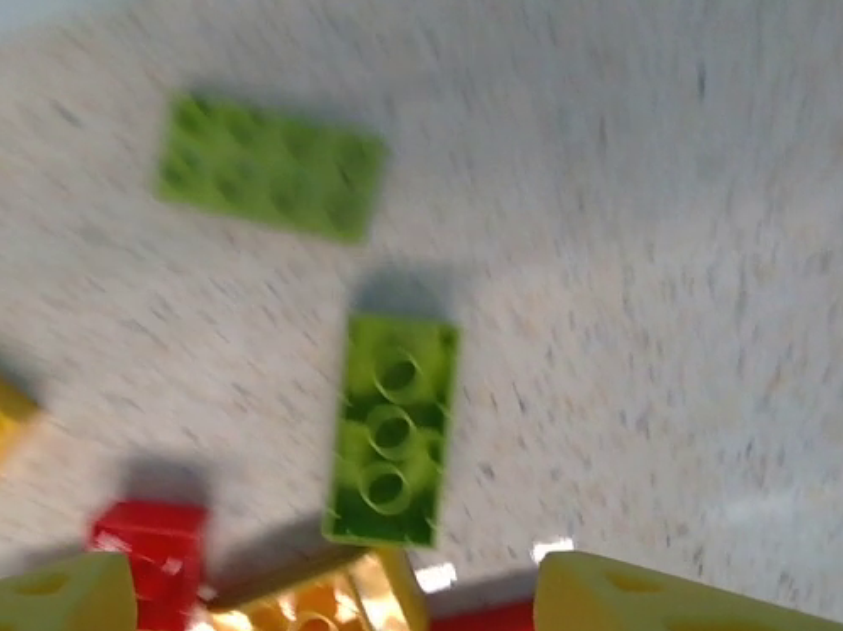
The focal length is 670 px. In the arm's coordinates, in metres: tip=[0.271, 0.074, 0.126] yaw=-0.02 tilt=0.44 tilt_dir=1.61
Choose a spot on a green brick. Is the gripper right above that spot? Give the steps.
Green brick: pixel (237, 161)
Spot straight below the gripper: (342, 455)
Gap right in the image: about -0.029 m
Gap up in the image: about 0.083 m
Image right, in the arm's axes = (cos(yaw), sin(yaw)) = (cos(-0.02), sin(-0.02)) = (1.000, -0.020)
Image up, in the arm's axes = (-sin(yaw), cos(yaw)) = (0.020, 1.000)
Move = gap right * image right + gap up * image up = -0.029 * (1.000, -0.020) + 0.083 * (0.020, 1.000) = (-0.027, 0.084) m
Goal = tip + move = (0.271, 0.074) + (-0.027, 0.084) = (0.244, 0.158) m
Distance to move = sqrt((-0.027)^2 + 0.084^2) = 0.088 m
Lined up (within 0.02 m)? 0.088 >= 0.02, so no
